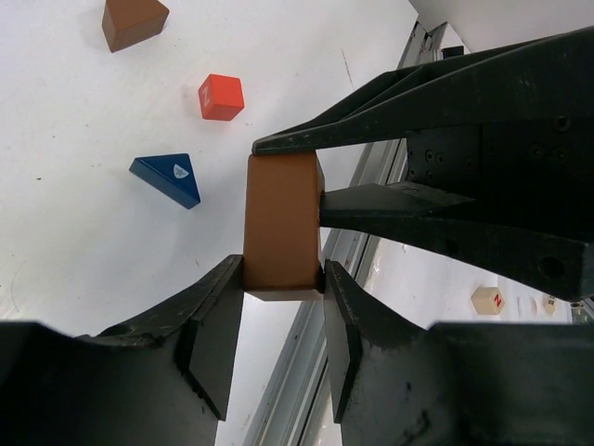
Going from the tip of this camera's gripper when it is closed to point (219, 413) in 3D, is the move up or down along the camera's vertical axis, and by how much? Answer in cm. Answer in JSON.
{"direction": "down", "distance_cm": 3.7}

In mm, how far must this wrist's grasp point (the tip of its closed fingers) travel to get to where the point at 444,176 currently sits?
84

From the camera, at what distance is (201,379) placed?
8.4cm

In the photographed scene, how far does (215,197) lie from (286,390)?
0.191 metres

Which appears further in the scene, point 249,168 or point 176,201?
point 176,201

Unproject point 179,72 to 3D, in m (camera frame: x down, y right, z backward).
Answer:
(-0.139, -0.107, -0.329)

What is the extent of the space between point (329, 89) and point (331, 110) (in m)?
0.290

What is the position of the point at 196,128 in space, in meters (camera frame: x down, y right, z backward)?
(-0.088, -0.091, -0.328)

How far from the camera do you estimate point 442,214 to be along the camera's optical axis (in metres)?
0.132

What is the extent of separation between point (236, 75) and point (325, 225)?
0.268 metres

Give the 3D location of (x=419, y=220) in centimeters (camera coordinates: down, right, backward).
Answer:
(-0.2, 4.6, -13.5)

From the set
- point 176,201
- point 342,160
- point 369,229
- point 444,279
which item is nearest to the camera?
point 369,229

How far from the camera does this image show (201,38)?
349 mm

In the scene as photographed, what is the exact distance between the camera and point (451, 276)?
0.502 m

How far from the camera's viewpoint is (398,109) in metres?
0.124

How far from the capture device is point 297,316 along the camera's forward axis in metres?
0.354

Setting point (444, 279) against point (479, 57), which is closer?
point (479, 57)

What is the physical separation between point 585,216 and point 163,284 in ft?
0.874

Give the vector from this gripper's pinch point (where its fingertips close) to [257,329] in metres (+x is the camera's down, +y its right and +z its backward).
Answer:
(0.075, -0.029, -0.176)

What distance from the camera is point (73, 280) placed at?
0.253 meters

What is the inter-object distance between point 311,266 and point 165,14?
0.279 meters

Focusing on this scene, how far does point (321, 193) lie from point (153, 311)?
0.095m

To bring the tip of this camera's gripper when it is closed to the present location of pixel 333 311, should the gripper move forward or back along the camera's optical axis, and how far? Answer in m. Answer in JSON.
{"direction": "back", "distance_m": 0.048}

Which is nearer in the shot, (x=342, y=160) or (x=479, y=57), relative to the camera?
(x=479, y=57)

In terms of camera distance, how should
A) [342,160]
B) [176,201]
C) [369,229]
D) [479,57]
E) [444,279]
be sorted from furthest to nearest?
[444,279]
[342,160]
[176,201]
[369,229]
[479,57]

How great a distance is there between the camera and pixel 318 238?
14.4 centimetres

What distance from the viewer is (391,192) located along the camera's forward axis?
16.4 centimetres
